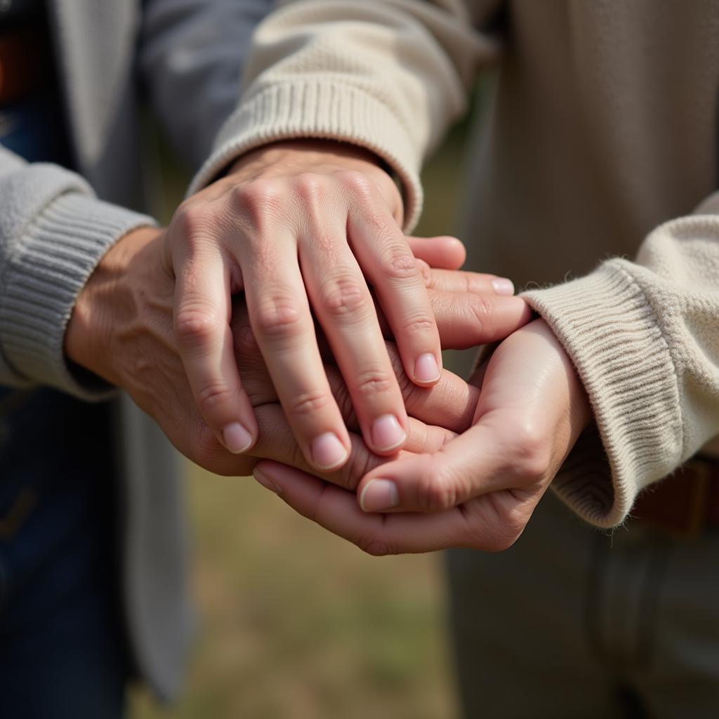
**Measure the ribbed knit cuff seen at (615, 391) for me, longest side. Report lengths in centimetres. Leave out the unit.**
9.8

